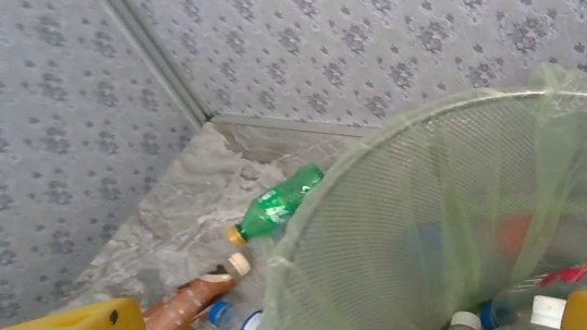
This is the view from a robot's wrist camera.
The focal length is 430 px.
Operator: What is the depth gap between the gripper fingertips and the bin near (358,252), along the approach direction only, in cm?
Robot: 17.1 cm.
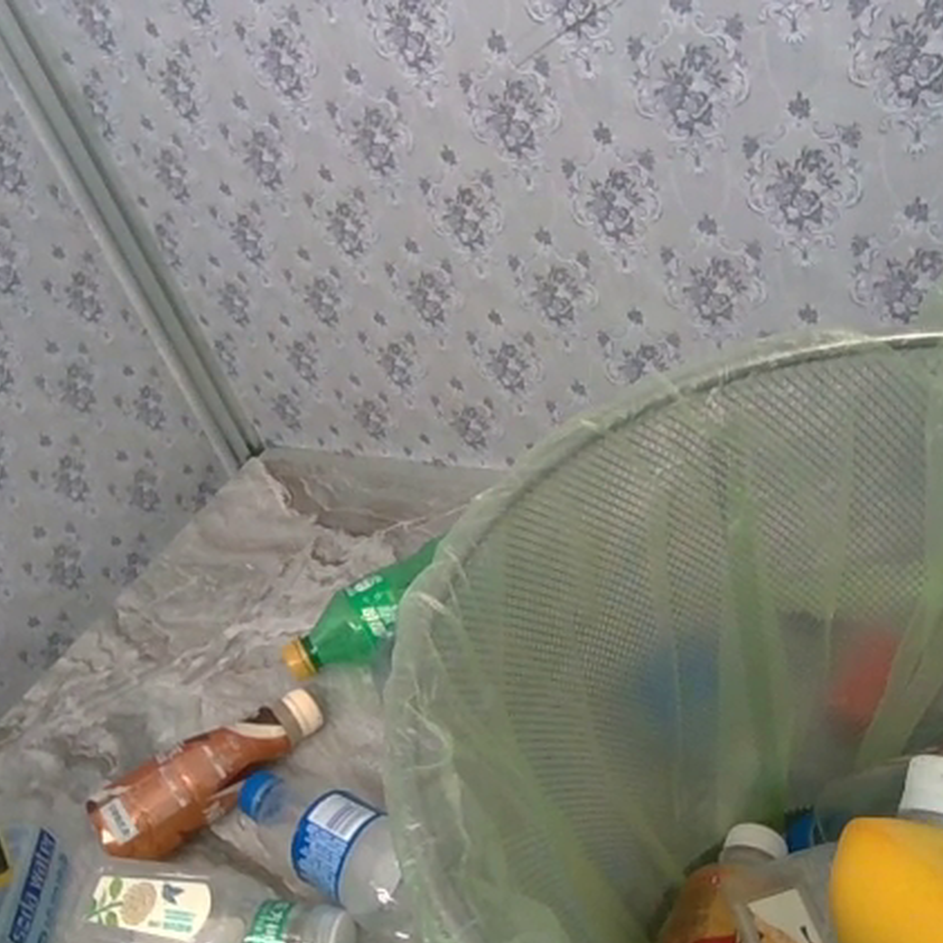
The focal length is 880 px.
Operator: What is the depth gap between the gripper fingertips and the bin near (614,675), along the approach direction only, in cm?
Robot: 22.3 cm.
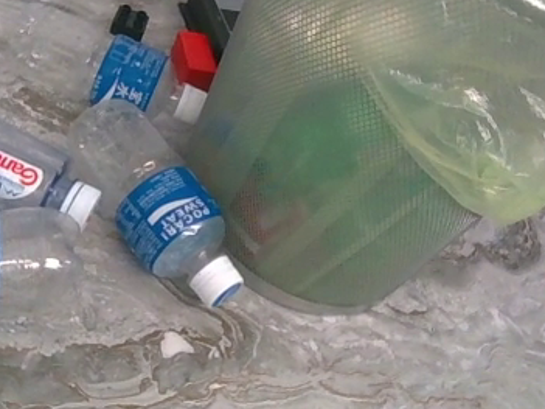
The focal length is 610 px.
Operator: What is the depth gap between the gripper fingertips and the bin near (433,101), along the approach direction only, in cm?
Robot: 20.3 cm.
